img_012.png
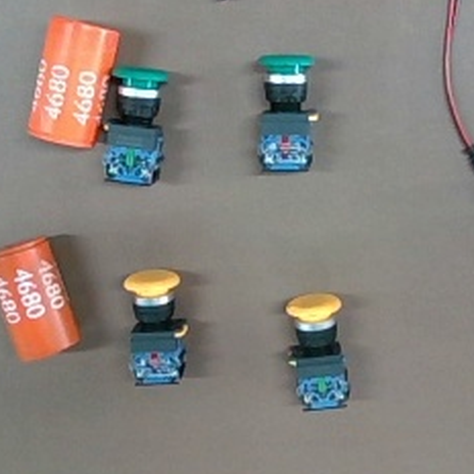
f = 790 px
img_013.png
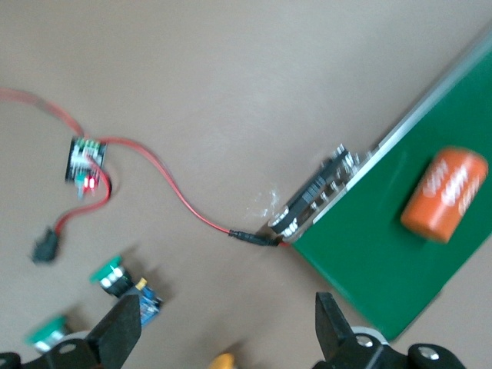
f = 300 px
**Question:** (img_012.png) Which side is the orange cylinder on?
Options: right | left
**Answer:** left

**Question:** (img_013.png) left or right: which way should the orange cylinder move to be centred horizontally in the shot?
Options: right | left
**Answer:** left

